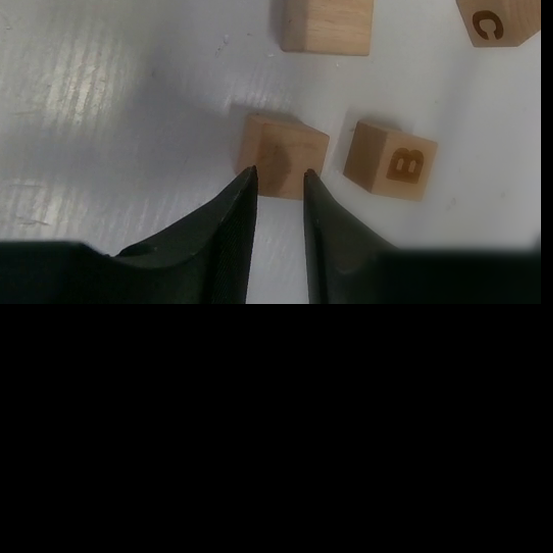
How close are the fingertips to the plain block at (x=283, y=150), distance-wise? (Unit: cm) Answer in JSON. {"result_cm": 1.5}
